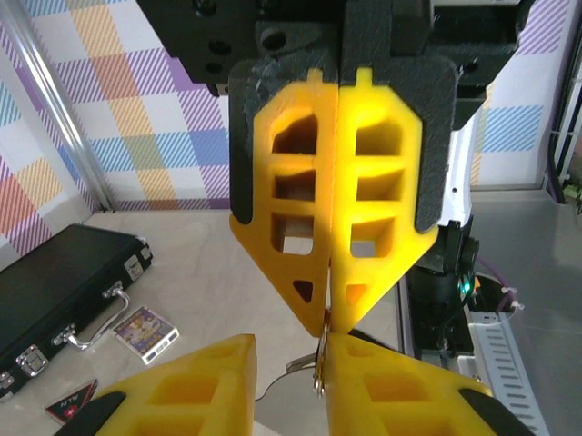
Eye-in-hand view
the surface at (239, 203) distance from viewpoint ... 0.087 m
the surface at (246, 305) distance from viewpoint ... 0.556 m
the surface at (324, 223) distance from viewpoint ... 0.085 m
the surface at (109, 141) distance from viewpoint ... 0.860 m
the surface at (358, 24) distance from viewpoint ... 0.078 m
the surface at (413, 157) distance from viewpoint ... 0.082 m
